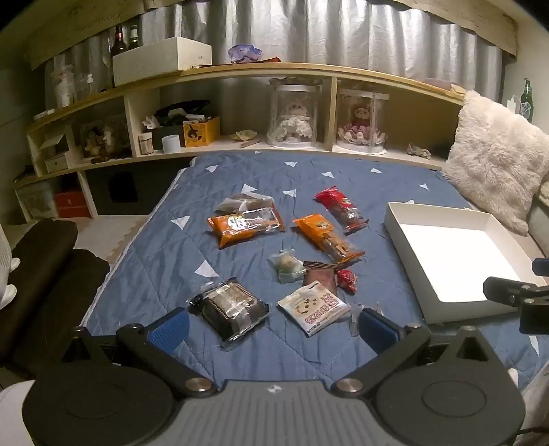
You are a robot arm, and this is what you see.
- distance from camera to the point at [173, 234] (inches): 17.5
- farther from camera (the point at [379, 196] vs the dark cake pack @ [228, 307]): point at [379, 196]
- camera depth of the small red candy @ [347, 280] (inches): 14.6
- farther from camera (the blue quilt @ [154, 260] vs the point at [241, 353]): blue quilt @ [154, 260]
- measured depth of the red pack @ [341, 207] (inches): 20.1
- the brown sachet @ [318, 274] camera distance (inches): 15.0
- closer one (the empty white box @ [450, 254], the white pouch @ [314, 308]): white pouch
- camera range to the wooden shelf @ [274, 69] (inches): 24.5
